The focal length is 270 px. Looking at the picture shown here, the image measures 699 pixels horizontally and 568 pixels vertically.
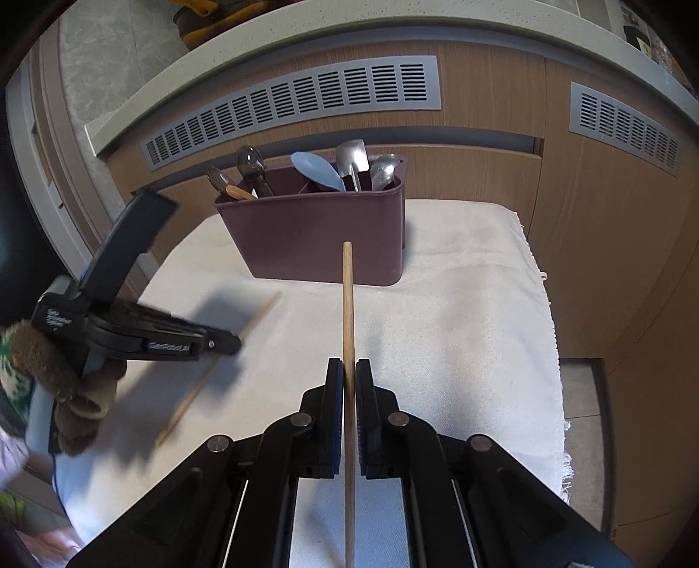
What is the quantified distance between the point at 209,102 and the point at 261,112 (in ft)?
0.353

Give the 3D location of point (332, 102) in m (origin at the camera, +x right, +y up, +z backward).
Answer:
(-0.022, 0.271, -0.305)

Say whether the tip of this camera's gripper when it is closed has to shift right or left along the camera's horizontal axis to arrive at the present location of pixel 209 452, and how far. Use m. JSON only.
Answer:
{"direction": "left", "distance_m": 0.041}

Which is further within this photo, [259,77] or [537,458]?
[259,77]

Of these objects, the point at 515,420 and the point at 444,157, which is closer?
the point at 515,420

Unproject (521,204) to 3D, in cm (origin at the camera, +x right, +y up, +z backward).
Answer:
(26.9, 14.3, -33.6)

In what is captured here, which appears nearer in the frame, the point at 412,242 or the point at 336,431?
the point at 336,431

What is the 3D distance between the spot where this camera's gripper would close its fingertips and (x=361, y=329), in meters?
0.108

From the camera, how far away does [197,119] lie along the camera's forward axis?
34.7 cm

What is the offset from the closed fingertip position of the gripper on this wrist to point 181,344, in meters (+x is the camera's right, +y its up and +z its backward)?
(-0.102, 0.008, -0.011)

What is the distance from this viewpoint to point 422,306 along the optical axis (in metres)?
0.240

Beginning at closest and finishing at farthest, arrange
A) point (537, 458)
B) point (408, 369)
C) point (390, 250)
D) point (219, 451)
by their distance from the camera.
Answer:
point (219, 451) → point (537, 458) → point (408, 369) → point (390, 250)

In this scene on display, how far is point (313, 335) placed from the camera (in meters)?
0.239

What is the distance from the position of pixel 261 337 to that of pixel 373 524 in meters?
0.189

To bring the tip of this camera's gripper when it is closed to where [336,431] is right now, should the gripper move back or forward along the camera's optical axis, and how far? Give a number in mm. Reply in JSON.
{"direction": "back", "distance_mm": 49}

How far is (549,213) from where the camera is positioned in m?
0.327

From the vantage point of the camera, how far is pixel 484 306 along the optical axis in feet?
0.720

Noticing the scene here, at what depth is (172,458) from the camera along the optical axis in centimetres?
16.6

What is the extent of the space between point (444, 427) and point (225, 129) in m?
0.505

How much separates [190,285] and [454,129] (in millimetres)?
426

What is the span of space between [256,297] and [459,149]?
33.1 centimetres

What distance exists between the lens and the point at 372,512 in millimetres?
131

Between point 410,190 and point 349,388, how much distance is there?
0.344 meters

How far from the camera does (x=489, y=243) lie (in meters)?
0.274

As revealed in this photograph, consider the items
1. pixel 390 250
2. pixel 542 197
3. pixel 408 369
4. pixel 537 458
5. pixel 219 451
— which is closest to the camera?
pixel 219 451

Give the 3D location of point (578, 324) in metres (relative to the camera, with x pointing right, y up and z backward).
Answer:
(0.546, -0.065, -0.462)

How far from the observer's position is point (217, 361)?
23.5cm
